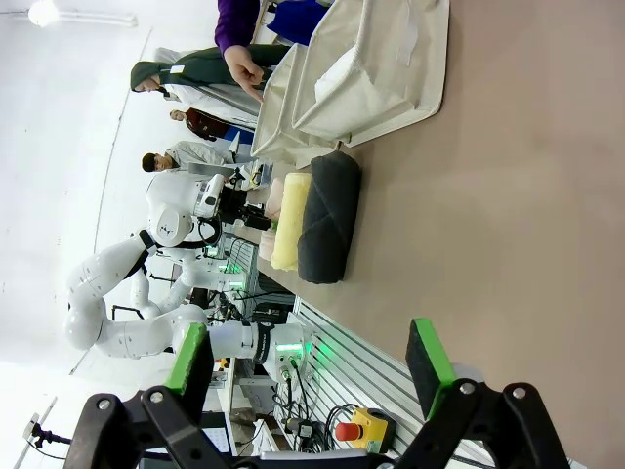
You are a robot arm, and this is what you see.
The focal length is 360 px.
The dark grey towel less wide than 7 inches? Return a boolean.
True
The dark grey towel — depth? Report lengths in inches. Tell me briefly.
22.2 inches from the camera.
